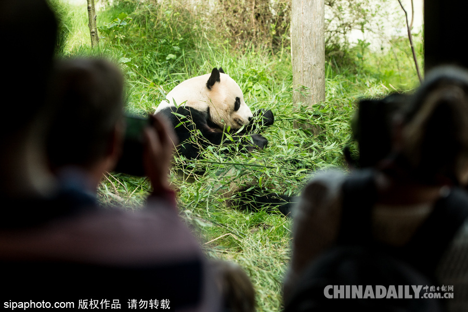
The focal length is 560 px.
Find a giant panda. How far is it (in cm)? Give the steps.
Location: (216, 120)
Opposite edges: (179, 84), (289, 200)
Size in the image = sqrt((289 - 179)^2 + (200 - 84)^2) = 160 px
True size ≈ 105.0 cm
Distance = focal length * true size / size in the image = 560 * 105.0 / 160 = 367.5 cm
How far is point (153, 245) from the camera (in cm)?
115.6
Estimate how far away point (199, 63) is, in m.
5.237
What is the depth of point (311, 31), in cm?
355.2
